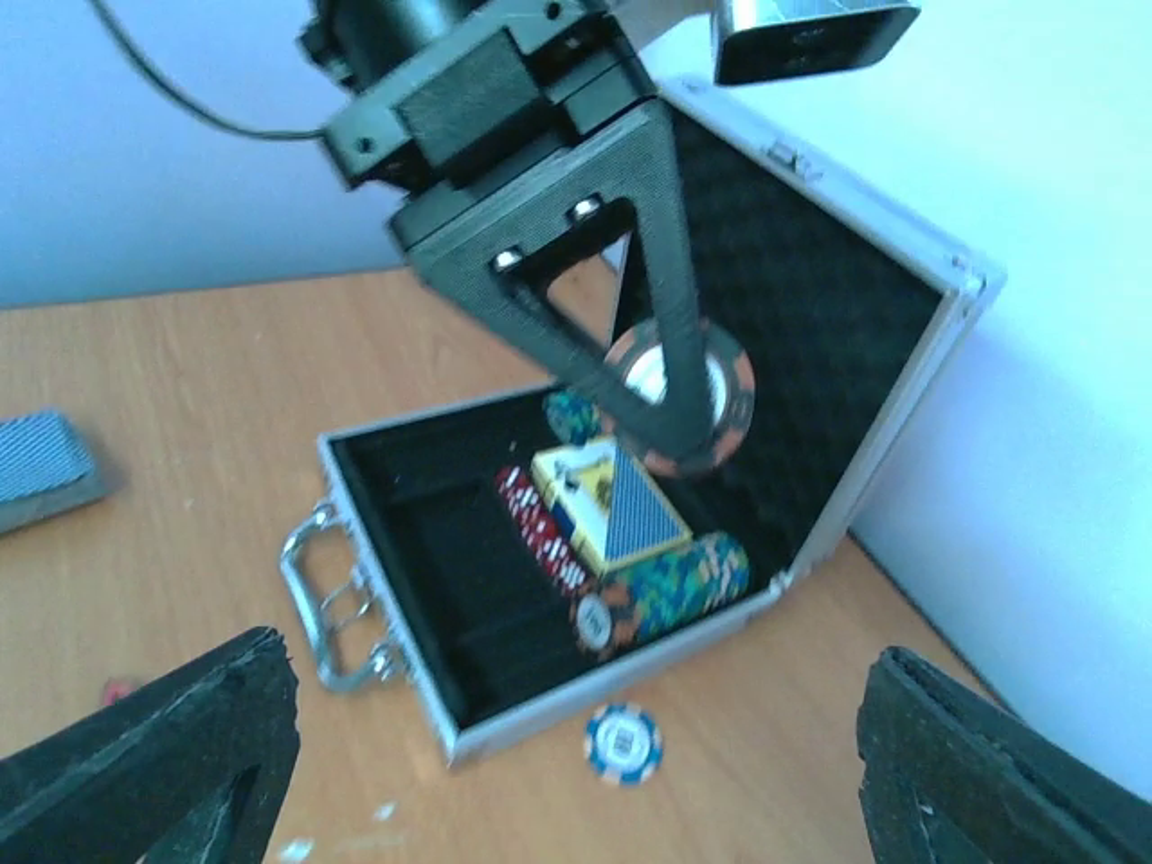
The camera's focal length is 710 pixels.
Input: Which is horizontally closer to the image's right edge, the handle or the chip at <621, 737>?
Output: The chip.
Input: Would a block dropped immediately to the image-right of the chip at <621, 737> crowd the space between the chip at <621, 737> and the handle?
Output: No.
